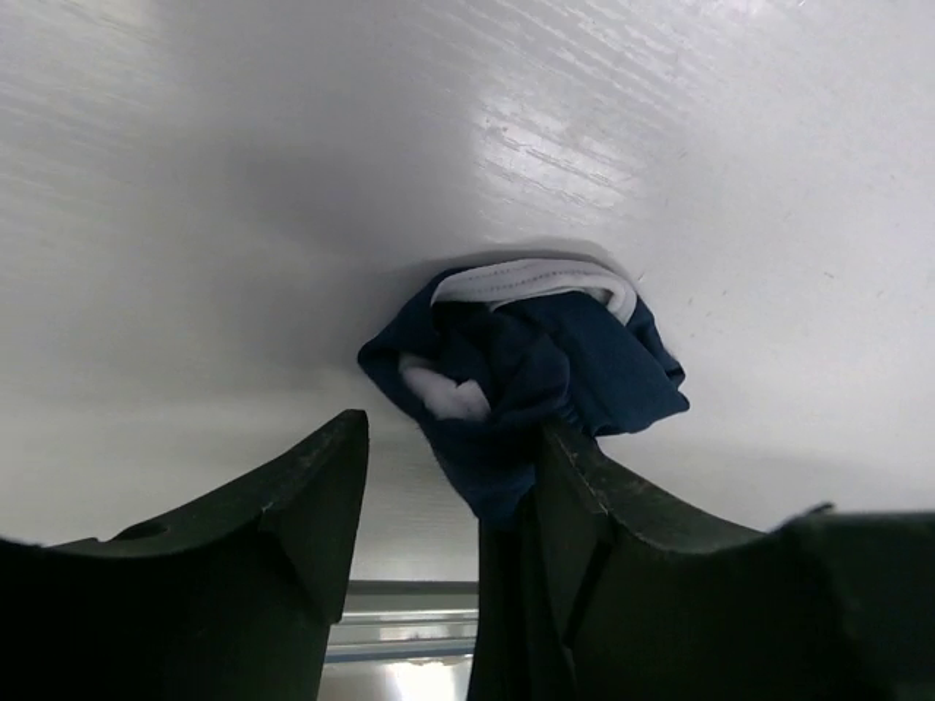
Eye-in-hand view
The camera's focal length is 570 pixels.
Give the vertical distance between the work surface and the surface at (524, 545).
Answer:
4.2 centimetres.
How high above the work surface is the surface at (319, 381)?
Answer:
0.0 centimetres.
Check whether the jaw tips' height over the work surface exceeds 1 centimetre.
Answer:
Yes.
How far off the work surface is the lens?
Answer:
10.8 centimetres.
